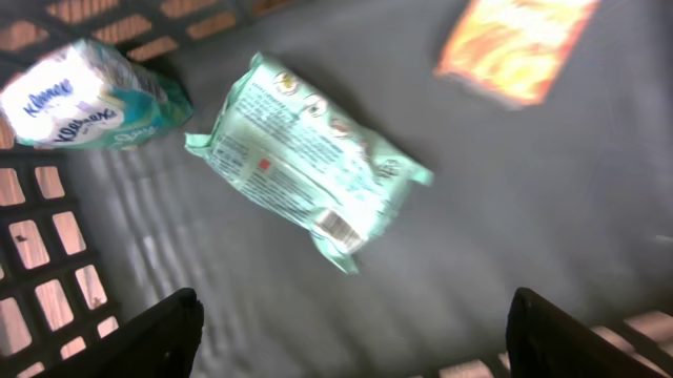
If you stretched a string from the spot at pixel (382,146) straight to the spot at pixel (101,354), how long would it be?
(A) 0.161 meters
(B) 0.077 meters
(A) 0.161 meters
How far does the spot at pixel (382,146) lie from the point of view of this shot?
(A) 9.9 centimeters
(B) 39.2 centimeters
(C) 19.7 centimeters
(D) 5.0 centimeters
(C) 19.7 centimeters
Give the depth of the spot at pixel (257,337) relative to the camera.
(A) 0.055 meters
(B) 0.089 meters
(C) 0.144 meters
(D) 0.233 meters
(D) 0.233 meters
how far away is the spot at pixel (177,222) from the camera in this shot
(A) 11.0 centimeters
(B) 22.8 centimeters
(B) 22.8 centimeters
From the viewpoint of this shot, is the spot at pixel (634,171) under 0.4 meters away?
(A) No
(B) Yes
(B) Yes
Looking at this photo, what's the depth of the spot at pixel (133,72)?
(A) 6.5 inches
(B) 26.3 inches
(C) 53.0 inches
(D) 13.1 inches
(A) 6.5 inches
